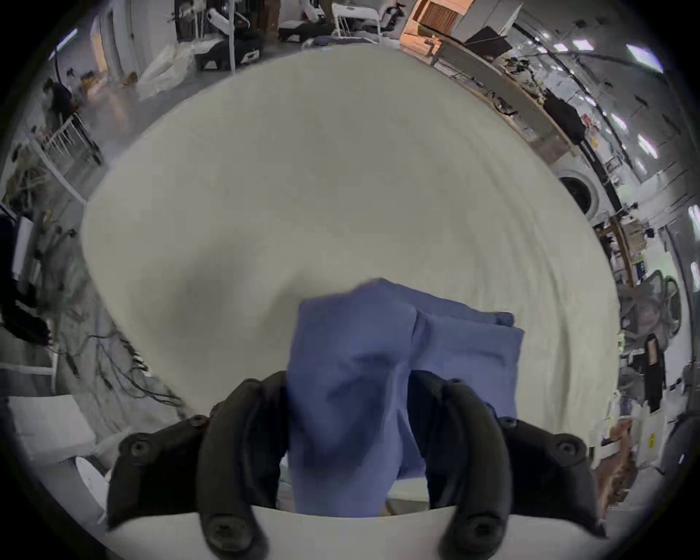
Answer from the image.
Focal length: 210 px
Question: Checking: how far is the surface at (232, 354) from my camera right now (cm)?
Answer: About 15.0 centimeters.

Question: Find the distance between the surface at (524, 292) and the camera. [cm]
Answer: 23.5 centimeters, roughly.

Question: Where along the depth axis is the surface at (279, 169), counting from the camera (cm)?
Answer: Looks like 19.2 centimeters.

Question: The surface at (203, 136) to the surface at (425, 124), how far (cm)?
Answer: Looks like 34.1 centimeters.

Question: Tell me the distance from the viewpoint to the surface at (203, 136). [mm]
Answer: 180 millimeters, roughly.

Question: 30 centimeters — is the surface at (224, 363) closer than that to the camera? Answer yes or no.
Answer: Yes

